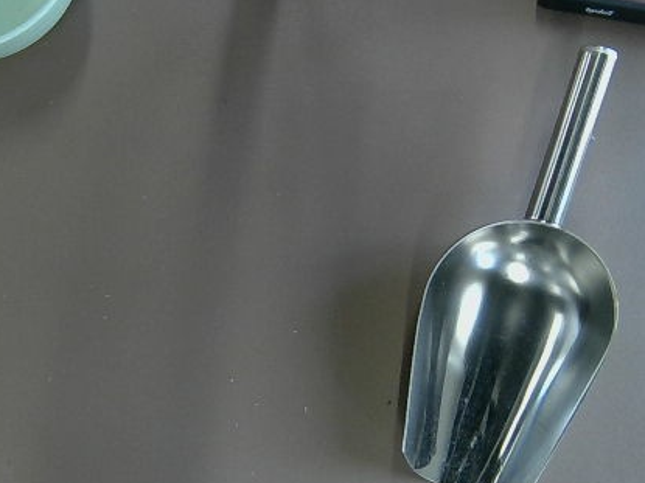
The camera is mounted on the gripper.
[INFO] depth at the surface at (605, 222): 41.7 cm
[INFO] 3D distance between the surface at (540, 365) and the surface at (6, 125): 32.0 cm
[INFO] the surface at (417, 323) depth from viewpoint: 40.2 cm
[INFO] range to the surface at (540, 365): 37.9 cm
